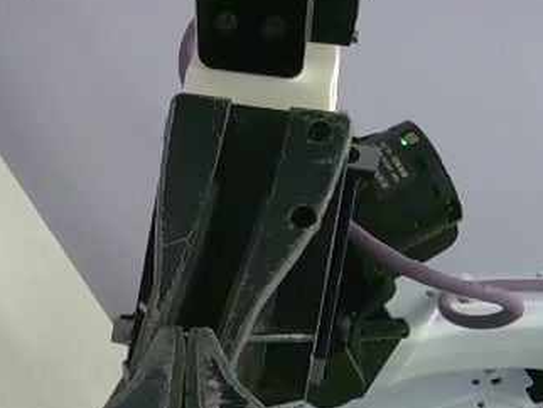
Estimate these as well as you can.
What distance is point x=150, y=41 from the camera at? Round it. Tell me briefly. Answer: Somewhere near 74 centimetres.
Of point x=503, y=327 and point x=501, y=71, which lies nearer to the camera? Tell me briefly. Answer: Point x=503, y=327, by the look of it.
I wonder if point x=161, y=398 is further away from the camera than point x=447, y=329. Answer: no
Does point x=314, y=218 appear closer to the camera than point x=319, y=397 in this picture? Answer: yes
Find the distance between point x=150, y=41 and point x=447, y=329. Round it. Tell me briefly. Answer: Best guess: 50 centimetres.
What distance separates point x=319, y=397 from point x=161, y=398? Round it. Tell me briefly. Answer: Just about 27 centimetres.
